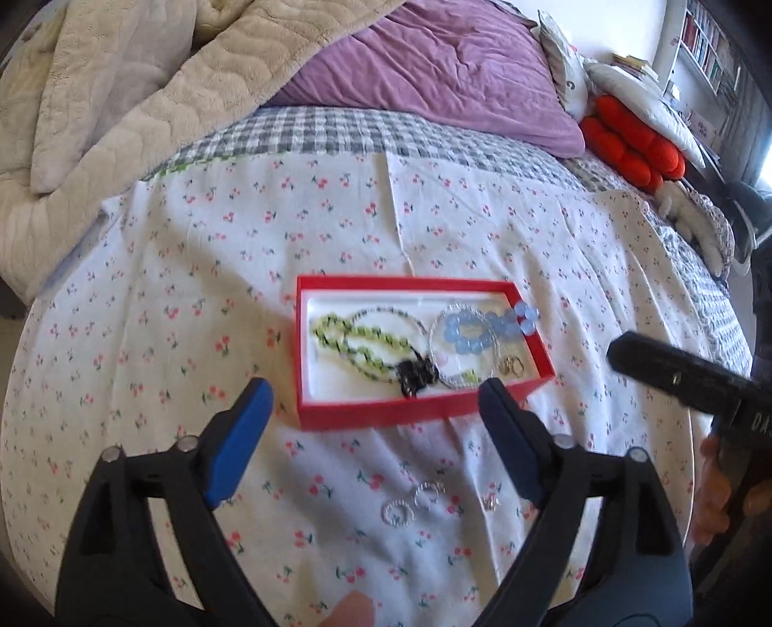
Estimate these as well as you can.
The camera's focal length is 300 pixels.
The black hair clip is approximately 2.4 centimeters in width.
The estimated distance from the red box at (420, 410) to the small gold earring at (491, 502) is 10.2 centimeters.
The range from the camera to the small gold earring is 17.4 centimeters.
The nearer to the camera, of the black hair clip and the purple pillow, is the black hair clip.
